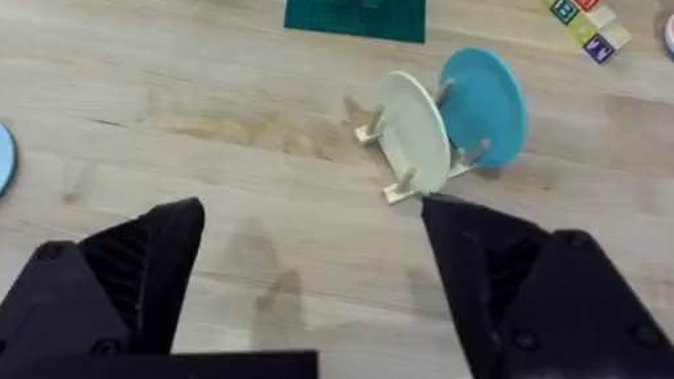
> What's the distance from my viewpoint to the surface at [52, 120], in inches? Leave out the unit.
18.7
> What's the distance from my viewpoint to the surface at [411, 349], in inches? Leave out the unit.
17.7
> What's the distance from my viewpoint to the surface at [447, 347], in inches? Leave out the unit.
17.9
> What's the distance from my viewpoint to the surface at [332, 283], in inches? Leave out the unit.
18.1
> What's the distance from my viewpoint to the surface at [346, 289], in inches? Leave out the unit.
18.1
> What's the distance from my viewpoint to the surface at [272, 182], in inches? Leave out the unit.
18.9
